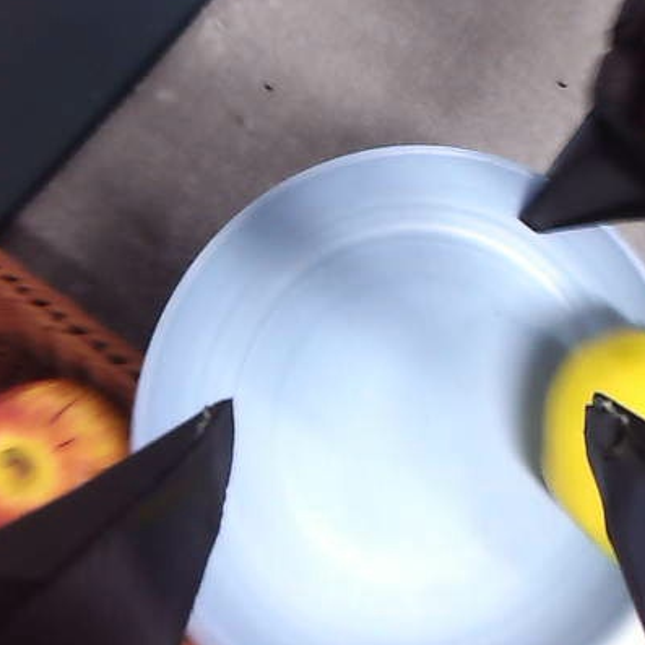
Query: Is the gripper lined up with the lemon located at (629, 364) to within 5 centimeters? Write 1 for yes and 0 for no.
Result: 0
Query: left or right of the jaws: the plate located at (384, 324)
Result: left
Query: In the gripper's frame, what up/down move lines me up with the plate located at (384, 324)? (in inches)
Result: 2.0 inches down
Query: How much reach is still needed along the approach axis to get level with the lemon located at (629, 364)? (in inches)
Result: 4.8 inches
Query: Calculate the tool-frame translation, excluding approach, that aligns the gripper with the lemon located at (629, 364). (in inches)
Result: 3.1 inches to the right; 2.0 inches down
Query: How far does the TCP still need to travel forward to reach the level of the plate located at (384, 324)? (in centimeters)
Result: 15.5 centimeters
